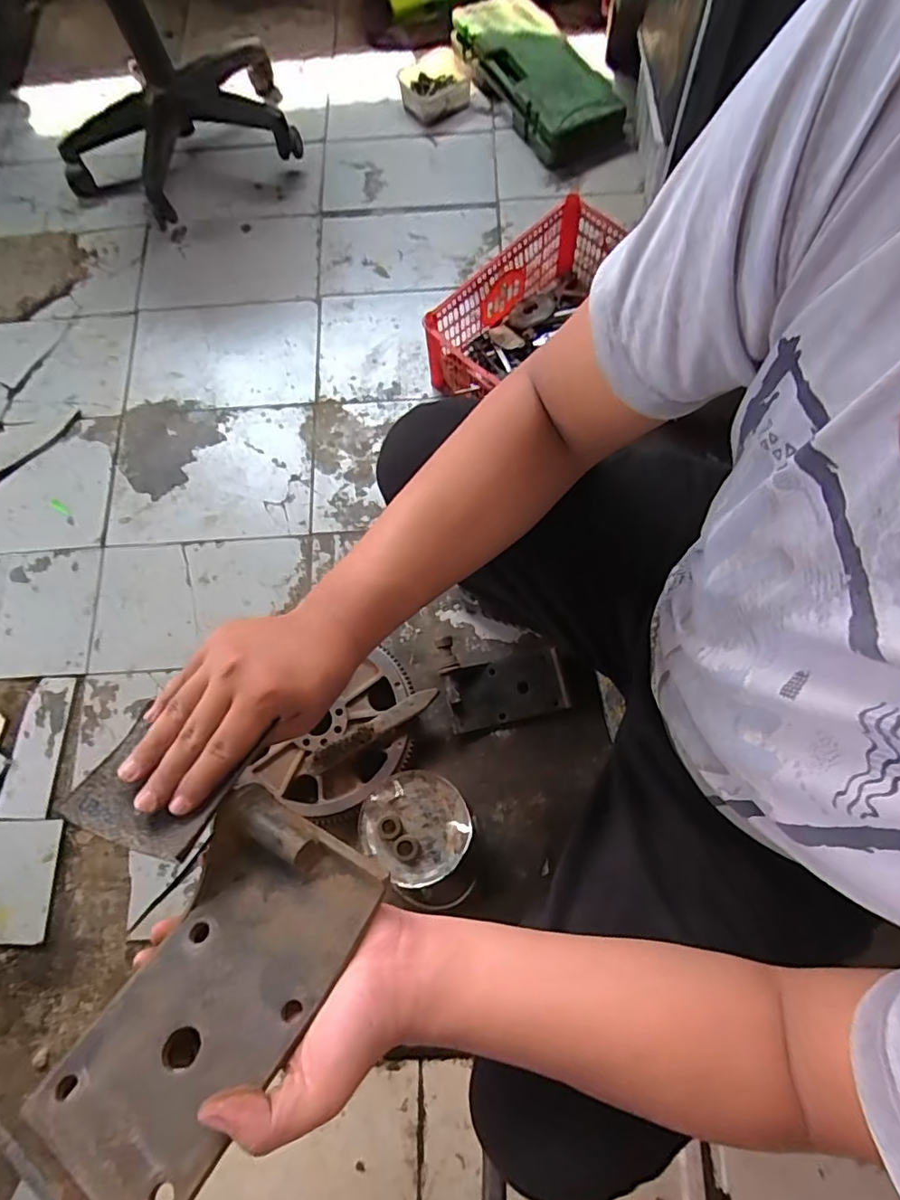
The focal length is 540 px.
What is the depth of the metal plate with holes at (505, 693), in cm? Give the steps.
Edge pixels: (444, 705), (562, 670)
Actual span ~ 21.1 cm
Span in the image = sqrt((562 - 444)**2 + (705 - 670)**2) = 123 px
Distance from the camera = focal length * actual span / span in the image = 540 * 21.1 / 123 = 92.6 cm
